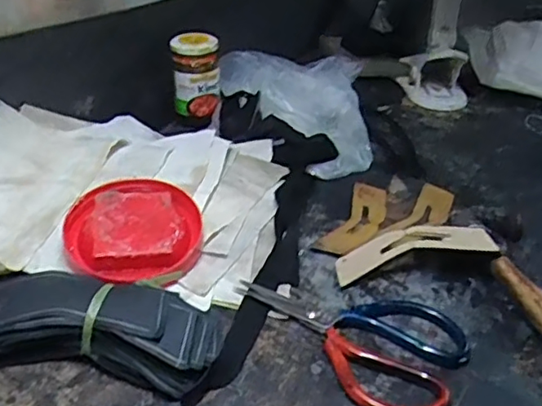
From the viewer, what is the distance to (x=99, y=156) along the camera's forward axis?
0.635 meters

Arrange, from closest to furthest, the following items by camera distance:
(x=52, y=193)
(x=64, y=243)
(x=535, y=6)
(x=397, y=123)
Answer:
1. (x=64, y=243)
2. (x=52, y=193)
3. (x=397, y=123)
4. (x=535, y=6)

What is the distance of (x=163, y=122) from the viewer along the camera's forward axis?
0.780 meters

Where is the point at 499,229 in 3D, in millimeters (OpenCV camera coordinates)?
(226, 26, 585)

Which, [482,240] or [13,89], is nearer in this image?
[482,240]

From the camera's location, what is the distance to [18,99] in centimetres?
63.4

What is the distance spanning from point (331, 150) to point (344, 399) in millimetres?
324

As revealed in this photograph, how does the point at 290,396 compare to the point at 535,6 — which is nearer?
the point at 290,396

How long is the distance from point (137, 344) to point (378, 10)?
2.390 feet

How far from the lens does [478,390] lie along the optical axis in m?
0.441

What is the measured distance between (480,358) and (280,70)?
0.484 meters

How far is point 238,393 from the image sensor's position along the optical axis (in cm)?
43.8

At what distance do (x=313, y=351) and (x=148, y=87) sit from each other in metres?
0.429

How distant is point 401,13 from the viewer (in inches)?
37.69

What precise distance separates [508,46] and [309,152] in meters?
0.415

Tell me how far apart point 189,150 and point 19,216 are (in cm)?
19.2

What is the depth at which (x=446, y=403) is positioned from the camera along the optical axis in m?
0.427

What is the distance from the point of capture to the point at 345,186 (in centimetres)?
67.5

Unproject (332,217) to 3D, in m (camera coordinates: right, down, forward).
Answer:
(0.065, 0.015, 0.623)

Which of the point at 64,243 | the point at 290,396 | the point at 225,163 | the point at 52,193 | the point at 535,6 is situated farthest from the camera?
the point at 535,6

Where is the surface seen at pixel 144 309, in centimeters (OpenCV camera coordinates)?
(-9.5, 8.1, 45.5)

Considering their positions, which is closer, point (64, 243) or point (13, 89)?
point (64, 243)

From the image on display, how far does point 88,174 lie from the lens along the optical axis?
61.9cm
